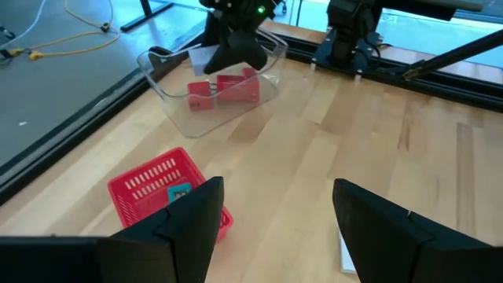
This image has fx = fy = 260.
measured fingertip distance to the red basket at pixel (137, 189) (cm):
32.5
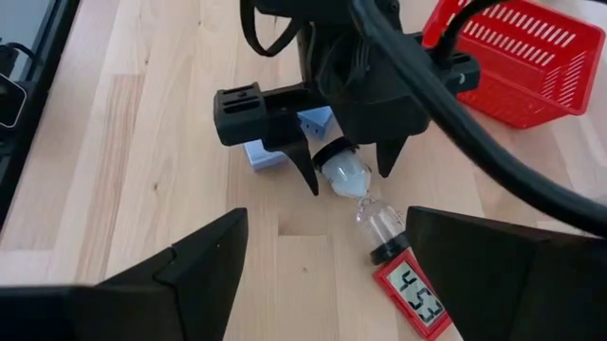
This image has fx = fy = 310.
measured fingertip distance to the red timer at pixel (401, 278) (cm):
17.2
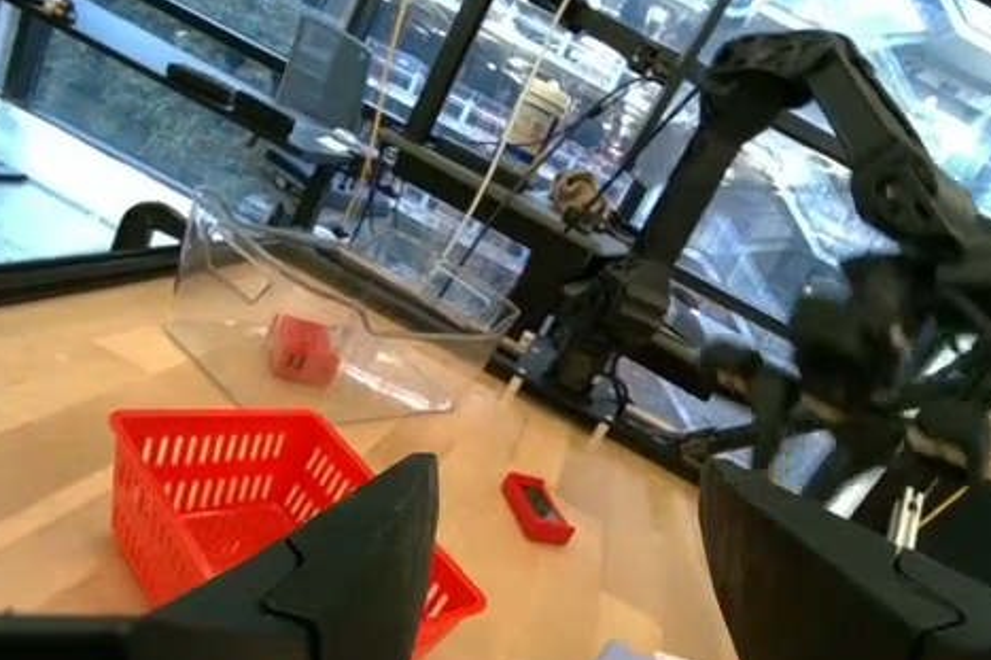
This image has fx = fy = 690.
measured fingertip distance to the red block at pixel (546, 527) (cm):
39.8
